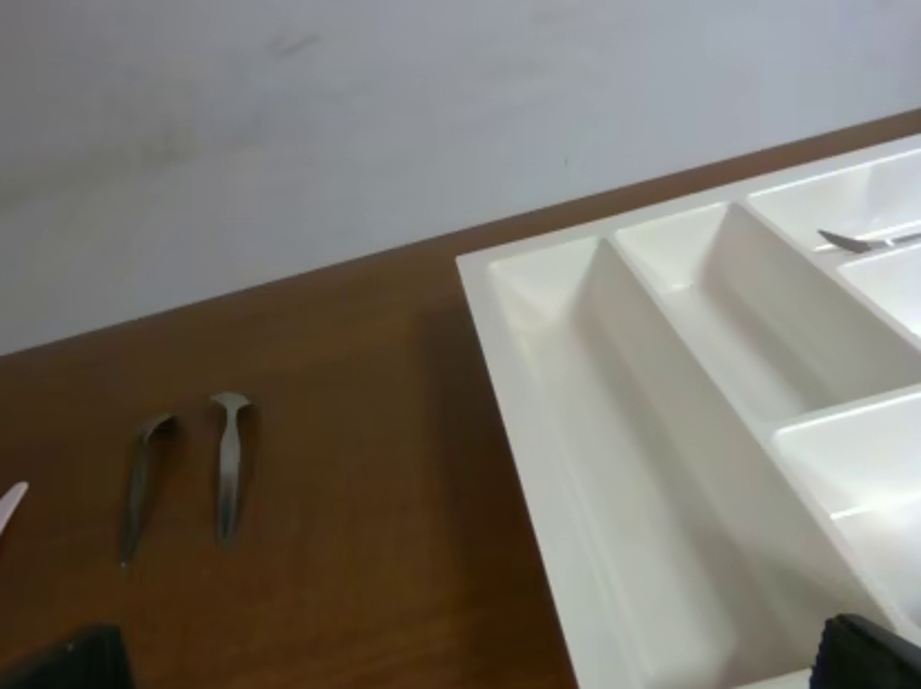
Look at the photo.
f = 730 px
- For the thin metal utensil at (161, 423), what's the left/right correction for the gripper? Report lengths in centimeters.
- 20.8 cm left
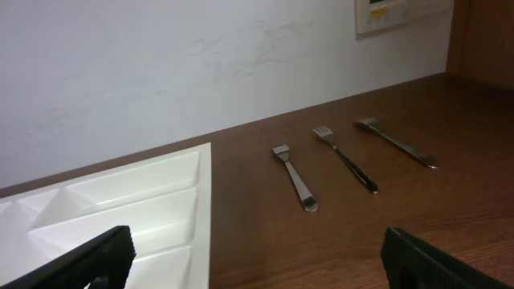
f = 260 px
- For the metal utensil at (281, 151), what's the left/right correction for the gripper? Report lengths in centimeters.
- 4.6 cm right
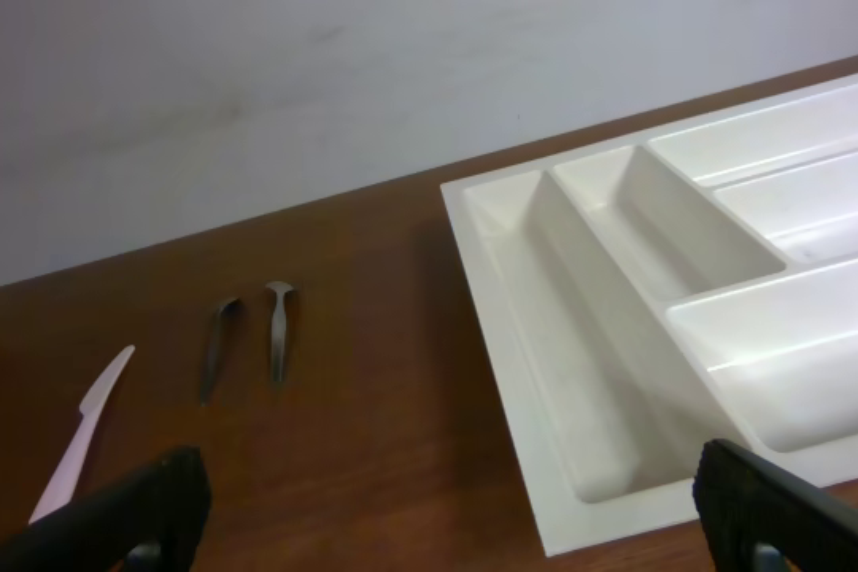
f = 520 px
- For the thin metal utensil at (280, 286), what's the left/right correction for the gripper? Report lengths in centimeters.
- 16.2 cm left
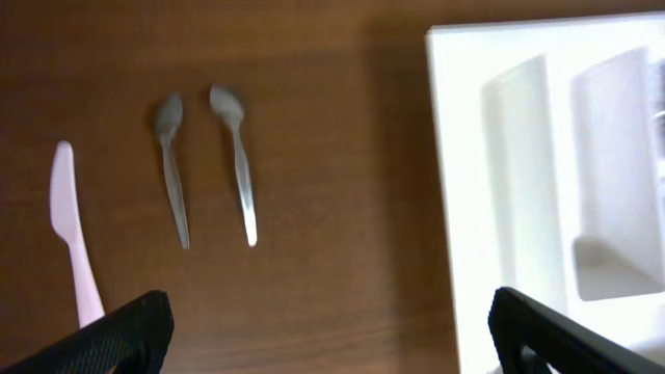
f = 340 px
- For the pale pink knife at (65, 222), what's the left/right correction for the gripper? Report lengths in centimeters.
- 22.4 cm left
